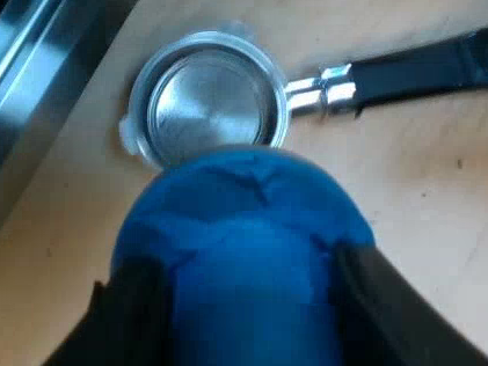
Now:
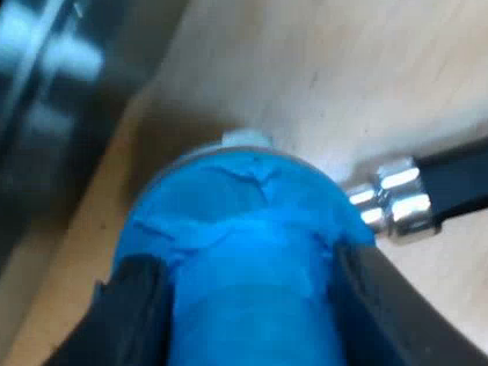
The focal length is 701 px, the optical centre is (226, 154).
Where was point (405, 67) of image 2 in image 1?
out of view
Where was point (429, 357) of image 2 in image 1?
on the gripper
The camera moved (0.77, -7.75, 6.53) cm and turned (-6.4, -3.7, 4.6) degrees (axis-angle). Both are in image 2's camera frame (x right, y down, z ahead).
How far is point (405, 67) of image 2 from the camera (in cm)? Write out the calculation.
In image 1: out of view, so can't triangulate
Depth by eye ≈ 22.1 cm
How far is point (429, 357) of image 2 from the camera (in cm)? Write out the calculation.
In image 1: it moves with the camera, so can't triangulate
Depth by eye ≈ 8.4 cm
